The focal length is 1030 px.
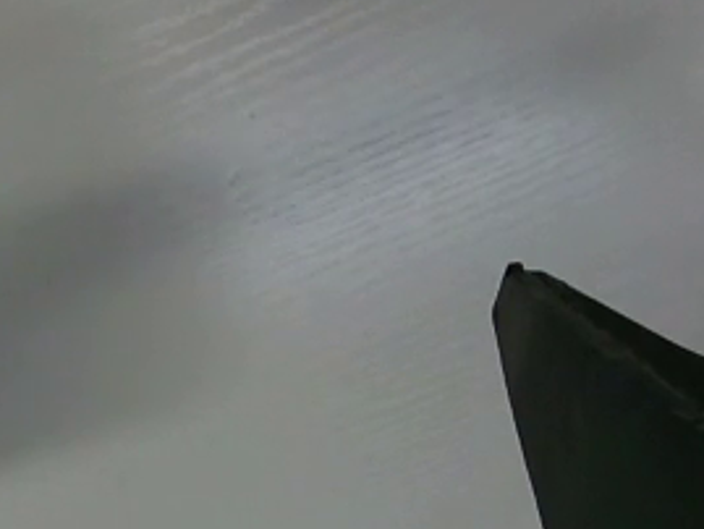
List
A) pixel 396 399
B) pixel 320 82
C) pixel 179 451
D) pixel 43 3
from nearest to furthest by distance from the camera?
pixel 43 3 → pixel 320 82 → pixel 179 451 → pixel 396 399

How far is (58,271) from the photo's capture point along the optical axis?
0.736 ft

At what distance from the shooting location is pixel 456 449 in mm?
289

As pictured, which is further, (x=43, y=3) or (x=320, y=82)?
(x=320, y=82)

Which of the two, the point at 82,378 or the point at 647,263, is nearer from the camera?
the point at 82,378

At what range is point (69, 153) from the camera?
0.707 feet

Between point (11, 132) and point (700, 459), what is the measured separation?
0.526ft

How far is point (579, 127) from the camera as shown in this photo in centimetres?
26.7

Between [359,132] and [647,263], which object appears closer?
[359,132]

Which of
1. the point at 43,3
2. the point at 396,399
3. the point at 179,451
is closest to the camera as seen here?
the point at 43,3

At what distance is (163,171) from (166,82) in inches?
0.80

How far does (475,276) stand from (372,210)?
3.6 centimetres

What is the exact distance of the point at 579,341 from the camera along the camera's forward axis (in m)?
0.120

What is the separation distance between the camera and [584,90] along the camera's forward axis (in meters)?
0.264

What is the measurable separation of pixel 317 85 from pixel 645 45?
90 mm

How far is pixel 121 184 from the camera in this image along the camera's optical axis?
0.223 metres

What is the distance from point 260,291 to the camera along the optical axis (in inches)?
9.72

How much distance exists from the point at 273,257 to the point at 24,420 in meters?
0.069

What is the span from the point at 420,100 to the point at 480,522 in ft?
0.414

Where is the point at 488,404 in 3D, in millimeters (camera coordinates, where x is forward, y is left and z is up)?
(288, -36, -37)

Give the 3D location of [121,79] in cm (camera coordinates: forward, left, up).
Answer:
(21.4, 4.9, 4.0)

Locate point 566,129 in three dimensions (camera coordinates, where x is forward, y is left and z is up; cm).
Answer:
(26.6, -5.4, 3.5)

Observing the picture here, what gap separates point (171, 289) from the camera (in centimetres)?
23.7
